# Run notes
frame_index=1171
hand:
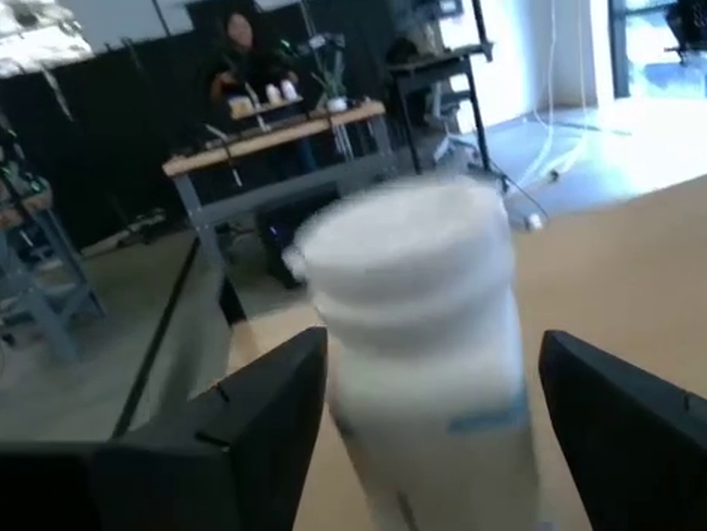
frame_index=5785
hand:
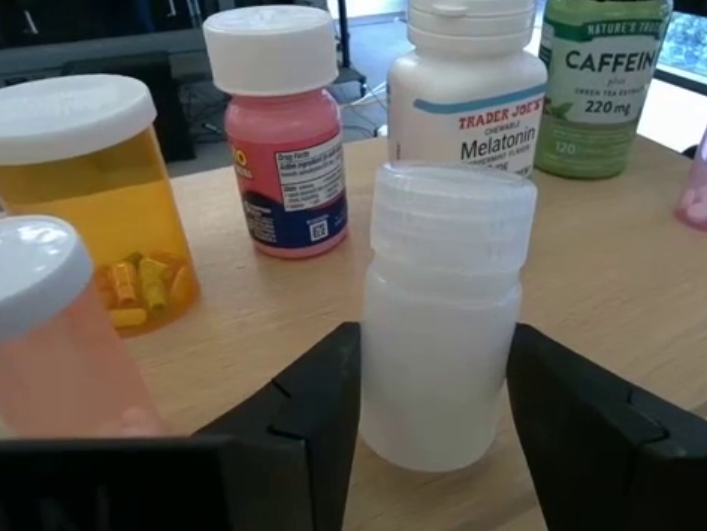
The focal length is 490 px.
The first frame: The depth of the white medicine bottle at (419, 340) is 0.3 ft.
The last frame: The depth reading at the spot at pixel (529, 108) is 0.5 ft.
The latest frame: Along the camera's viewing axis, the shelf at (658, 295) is 0.5 ft out.
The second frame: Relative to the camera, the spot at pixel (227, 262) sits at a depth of 0.6 ft.
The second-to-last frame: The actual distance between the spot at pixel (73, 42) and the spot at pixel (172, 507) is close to 12.3 ft.
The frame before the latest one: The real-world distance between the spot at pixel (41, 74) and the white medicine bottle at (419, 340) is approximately 12.3 ft.
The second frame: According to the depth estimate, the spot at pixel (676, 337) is 0.5 ft from the camera.
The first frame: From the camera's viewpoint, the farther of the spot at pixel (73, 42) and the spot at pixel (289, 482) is the spot at pixel (73, 42).
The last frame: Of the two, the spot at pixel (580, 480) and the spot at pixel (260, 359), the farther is the spot at pixel (260, 359).
